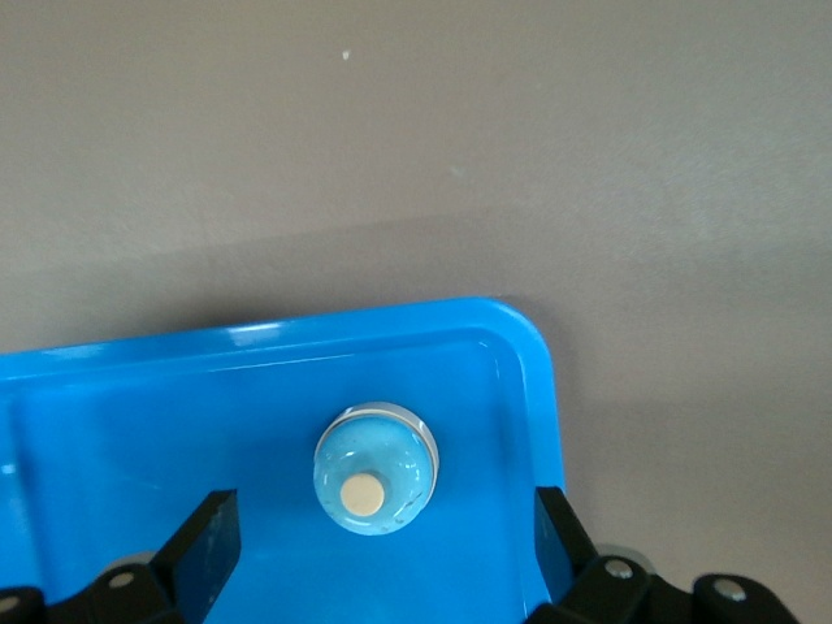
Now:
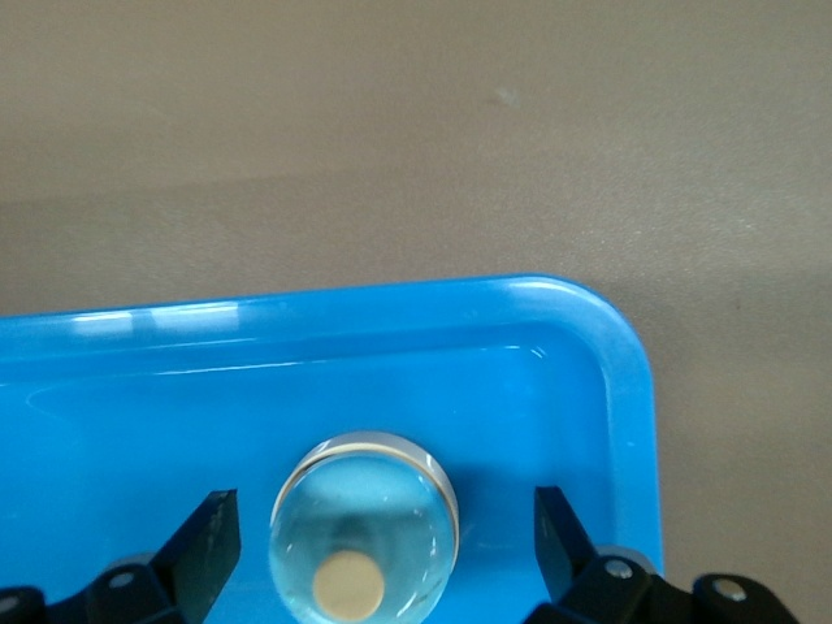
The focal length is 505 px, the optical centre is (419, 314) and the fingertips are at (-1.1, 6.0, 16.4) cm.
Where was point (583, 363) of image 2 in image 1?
[508, 353]
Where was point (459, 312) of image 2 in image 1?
[426, 324]
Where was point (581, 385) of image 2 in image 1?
[510, 367]
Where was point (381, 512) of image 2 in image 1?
[382, 451]
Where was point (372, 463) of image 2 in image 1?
[376, 421]
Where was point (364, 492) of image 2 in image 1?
[371, 438]
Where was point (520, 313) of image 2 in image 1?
[464, 323]
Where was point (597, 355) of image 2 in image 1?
[515, 348]
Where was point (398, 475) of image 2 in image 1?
[393, 428]
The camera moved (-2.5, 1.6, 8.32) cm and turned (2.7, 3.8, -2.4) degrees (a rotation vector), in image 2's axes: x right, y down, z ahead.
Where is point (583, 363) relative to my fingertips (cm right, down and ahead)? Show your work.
In image 1: (508, 353)
Lens distortion: small
Without the rotation = (508, 353) rotated by (-2.7, -3.8, 2.4) degrees = (472, 380)
Parallax in x = 472 - 583 = -111 px
Pixels from centre = 472 - 419 = 53 px
Depth = (focal length * move right - pixels from centre * move ahead) / parallax = (505 * (-2.5) - 53 * 8.32) / (-111) = (-1262.5 - 440.96) / (-111) = -1703.46 / (-111) = 15.3 cm
Right of the camera = (x - centre x) * depth / focal length = (583 - 419) * 15.3 / 505 = 5.0 cm
Down from the camera = (y - centre y) * depth / focal length = (363 - 314) * 15.3 / 505 = 1.5 cm
From the fingertips = (right, down, depth) - fingertips = (5.0, 1.5, 15.3) - (-1.1, 6.0, 16.4) = (6.1, -4.5, -1.1) cm
Would the fingertips close on that exact spot? no
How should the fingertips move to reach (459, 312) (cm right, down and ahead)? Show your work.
In image 1: (426, 324)
Lens distortion: small
Without the rotation = (426, 324) rotated by (-2.7, -3.8, 2.4) degrees = (392, 347)
Parallax in x = 392 - 459 = -67 px
Pixels from centre = 392 - 419 = -27 px
Depth = (focal length * move right - pixels from centre * move ahead) / parallax = (505 * (-2.5) - (-27) * 8.32) / (-67) = (-1262.5 - (-224.64)) / (-67) = -1037.86 / (-67) = 15.5 cm
Right of the camera = (x - centre x) * depth / focal length = (459 - 419) * 15.5 / 505 = 1.2 cm
Down from the camera = (y - centre y) * depth / focal length = (312 - 314) * 15.5 / 505 = -0.1 cm
From the fingertips = (right, down, depth) - fingertips = (1.2, -0.1, 15.5) - (-1.1, 6.0, 16.4) = (2.3, -6.1, -0.9) cm
Would the fingertips close on that exact spot? no
